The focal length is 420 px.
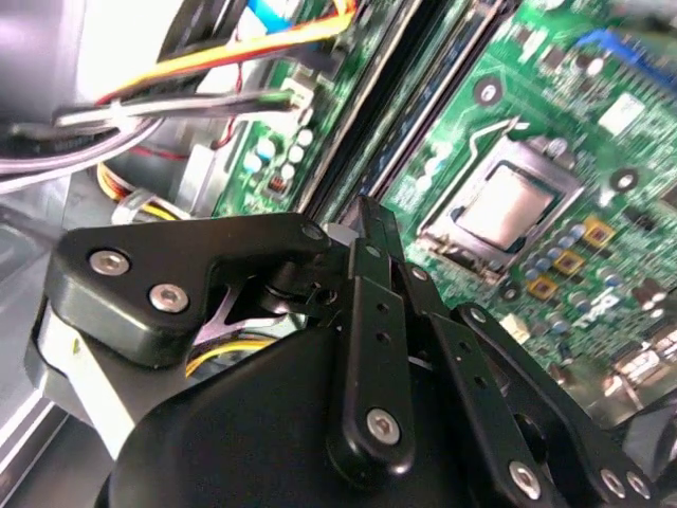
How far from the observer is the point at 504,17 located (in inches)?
5.96

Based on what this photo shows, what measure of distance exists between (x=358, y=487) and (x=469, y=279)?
17.3 cm

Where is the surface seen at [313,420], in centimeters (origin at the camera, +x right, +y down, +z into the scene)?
(-0.4, 2.8, 6.9)

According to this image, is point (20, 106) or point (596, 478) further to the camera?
point (20, 106)

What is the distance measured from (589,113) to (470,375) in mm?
139

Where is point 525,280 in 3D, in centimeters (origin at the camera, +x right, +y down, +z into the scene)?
(9.6, 1.6, 21.4)

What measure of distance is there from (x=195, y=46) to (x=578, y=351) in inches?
9.73

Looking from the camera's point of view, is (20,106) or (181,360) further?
(20,106)

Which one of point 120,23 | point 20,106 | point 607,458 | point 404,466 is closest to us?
point 404,466

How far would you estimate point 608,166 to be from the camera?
0.18 metres

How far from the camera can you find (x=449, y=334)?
9.9 centimetres

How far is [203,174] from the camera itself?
0.681ft

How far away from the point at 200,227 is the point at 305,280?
0.103 ft

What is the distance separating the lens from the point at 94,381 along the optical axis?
70mm

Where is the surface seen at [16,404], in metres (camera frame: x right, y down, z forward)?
(-0.089, 0.043, 0.115)

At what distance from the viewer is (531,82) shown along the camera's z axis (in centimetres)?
16.6

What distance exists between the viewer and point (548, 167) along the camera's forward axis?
0.18 meters

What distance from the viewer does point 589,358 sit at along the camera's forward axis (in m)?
0.24

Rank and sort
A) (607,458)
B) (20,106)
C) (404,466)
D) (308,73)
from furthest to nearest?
1. (20,106)
2. (308,73)
3. (607,458)
4. (404,466)

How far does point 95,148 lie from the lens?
141mm

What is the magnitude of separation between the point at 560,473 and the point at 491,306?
14.6 centimetres

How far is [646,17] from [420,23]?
0.07 metres

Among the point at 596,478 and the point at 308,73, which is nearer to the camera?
the point at 596,478
